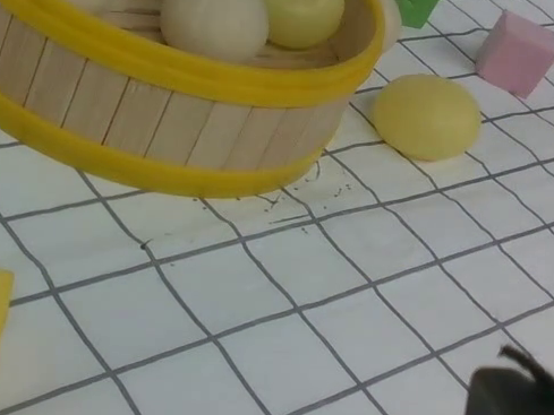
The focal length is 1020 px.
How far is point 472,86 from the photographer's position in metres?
0.64

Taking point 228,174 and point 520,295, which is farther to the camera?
point 520,295

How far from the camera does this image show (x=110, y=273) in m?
0.38

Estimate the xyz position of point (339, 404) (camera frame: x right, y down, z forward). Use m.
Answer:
(0.022, 0.073, 0.384)

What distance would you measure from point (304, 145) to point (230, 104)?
0.06m

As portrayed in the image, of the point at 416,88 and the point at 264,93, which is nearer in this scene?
the point at 264,93

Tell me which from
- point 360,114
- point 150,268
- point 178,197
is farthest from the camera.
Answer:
point 360,114

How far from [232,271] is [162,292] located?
0.04 meters

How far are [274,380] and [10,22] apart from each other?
0.565ft

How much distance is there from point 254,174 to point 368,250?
0.207ft

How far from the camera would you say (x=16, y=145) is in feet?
1.36

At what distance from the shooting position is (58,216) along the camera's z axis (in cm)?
39.3

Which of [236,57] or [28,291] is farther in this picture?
[236,57]

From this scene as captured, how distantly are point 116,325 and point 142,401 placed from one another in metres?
0.03

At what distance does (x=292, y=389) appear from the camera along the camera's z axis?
0.38 m

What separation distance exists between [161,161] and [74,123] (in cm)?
3.9

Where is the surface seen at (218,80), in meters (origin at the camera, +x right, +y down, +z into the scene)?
(-0.023, -0.050, 0.398)

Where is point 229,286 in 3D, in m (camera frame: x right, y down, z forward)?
(-0.019, 0.031, 0.406)

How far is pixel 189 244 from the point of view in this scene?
414 millimetres

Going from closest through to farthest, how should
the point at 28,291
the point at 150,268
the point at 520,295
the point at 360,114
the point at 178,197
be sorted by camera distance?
1. the point at 28,291
2. the point at 150,268
3. the point at 178,197
4. the point at 520,295
5. the point at 360,114

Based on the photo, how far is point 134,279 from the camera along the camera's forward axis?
386 mm

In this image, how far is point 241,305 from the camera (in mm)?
400

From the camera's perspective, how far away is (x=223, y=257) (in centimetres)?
41.7
